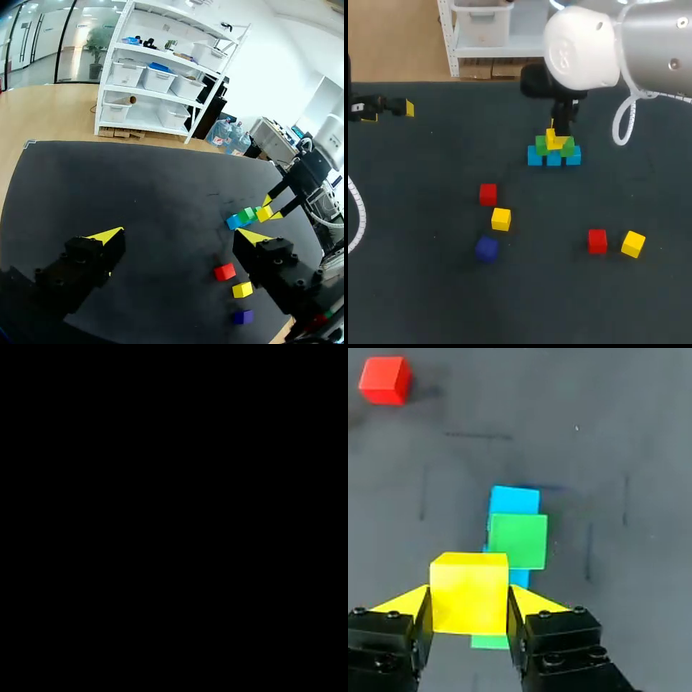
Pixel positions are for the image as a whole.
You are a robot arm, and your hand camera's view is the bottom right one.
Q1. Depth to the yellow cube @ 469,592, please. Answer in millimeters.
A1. 106 mm

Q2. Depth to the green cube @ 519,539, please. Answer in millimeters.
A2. 141 mm

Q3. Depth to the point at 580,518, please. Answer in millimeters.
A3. 207 mm

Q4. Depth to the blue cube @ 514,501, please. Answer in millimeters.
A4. 170 mm

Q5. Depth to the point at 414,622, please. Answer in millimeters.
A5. 78 mm

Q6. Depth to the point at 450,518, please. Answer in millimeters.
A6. 192 mm

